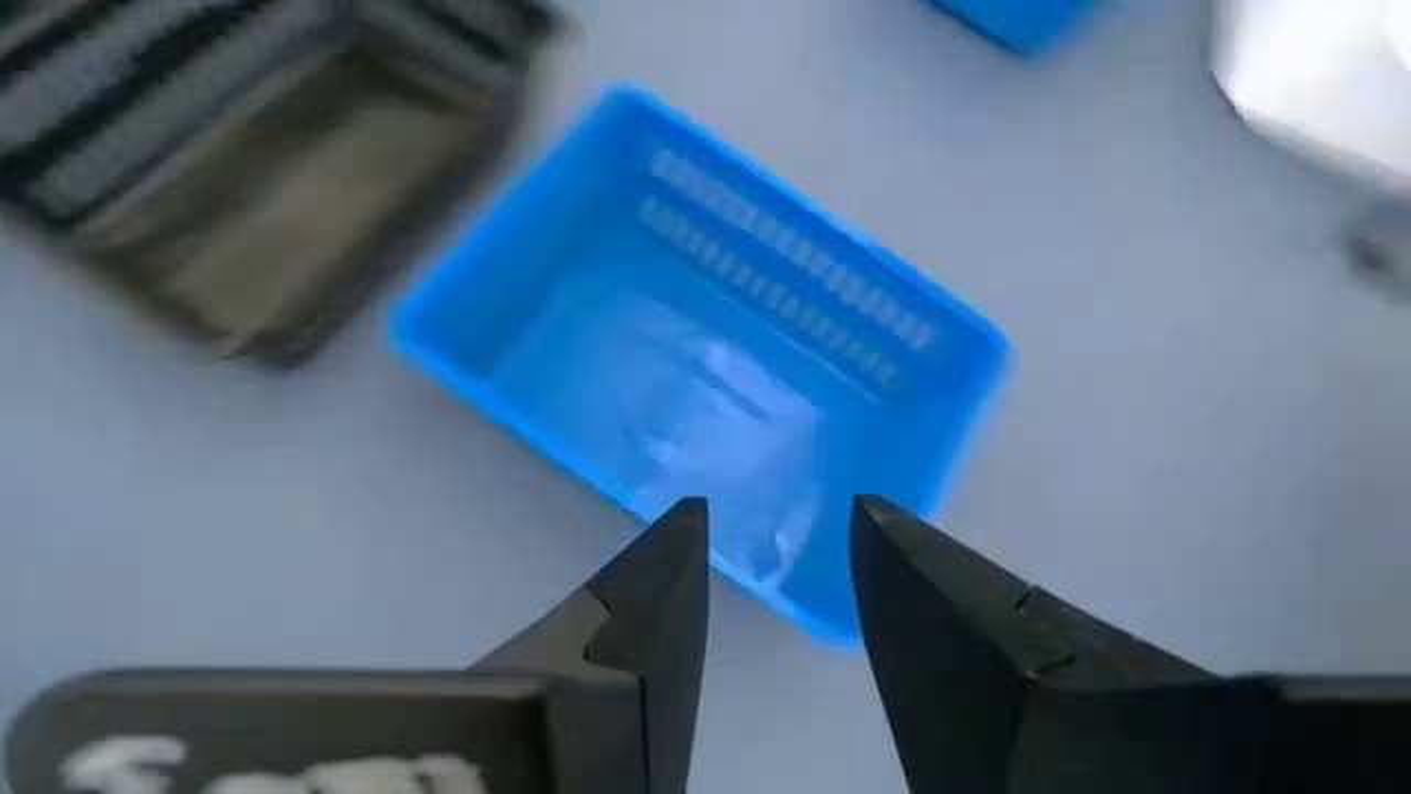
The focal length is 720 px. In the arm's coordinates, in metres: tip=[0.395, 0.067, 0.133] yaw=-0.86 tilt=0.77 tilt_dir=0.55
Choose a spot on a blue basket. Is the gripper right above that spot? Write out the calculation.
Blue basket: pixel (717, 353)
Spot straight below the gripper: (679, 616)
Error right in the picture: about 0.012 m
Error up in the picture: about 0.094 m
Picture right, in the arm's axes = (cos(yaw), sin(yaw)) = (cos(-0.86), sin(-0.86)) = (0.652, -0.758)
Picture up, in the arm's axes = (-sin(yaw), cos(yaw)) = (0.758, 0.652)
Move = error right * picture right + error up * picture up = 0.012 * (0.652, -0.758) + 0.094 * (0.758, 0.652) = (0.079, 0.052) m
Target = tip + move = (0.395, 0.067) + (0.079, 0.052) = (0.474, 0.119) m
Length of the move = sqrt(0.079^2 + 0.052^2) = 0.095 m
Lined up (within 0.02 m)? 0.095 >= 0.02, so no
